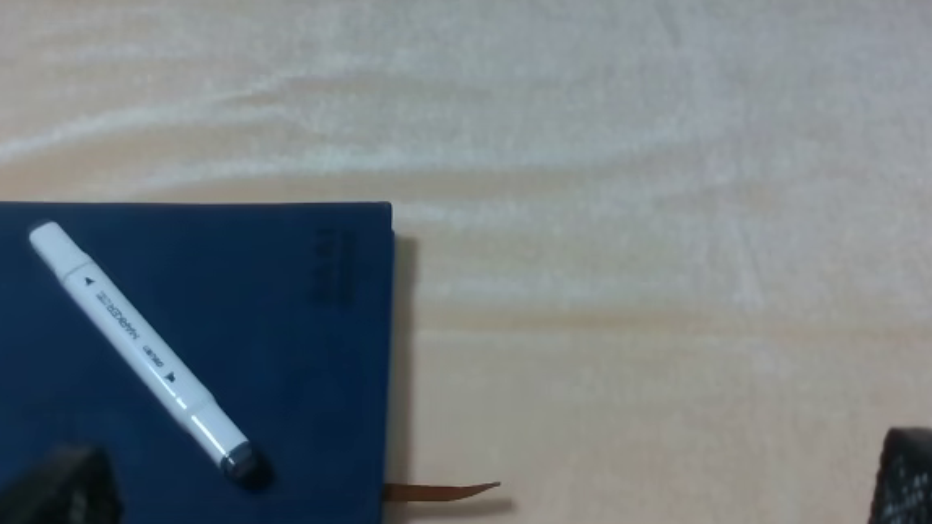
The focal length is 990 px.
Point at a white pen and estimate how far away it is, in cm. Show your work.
Position in the image: (114, 317)
Opposite edges: (129, 362), (158, 336)
Span in the image = √((158 − 129)² + (362 − 336)²) = 39 px
Real span ≈ 1.4 cm
Distance from the camera = focal length × real span ÷ span in the image = 990 × 1.4 ÷ 39 = 35.5 cm
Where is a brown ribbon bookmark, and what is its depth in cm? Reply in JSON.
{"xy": [396, 492], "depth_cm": 37.2}
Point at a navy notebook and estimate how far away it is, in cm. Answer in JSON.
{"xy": [270, 296], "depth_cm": 41.6}
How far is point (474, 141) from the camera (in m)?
0.50
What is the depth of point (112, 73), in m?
0.53
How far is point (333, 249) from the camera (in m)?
0.43
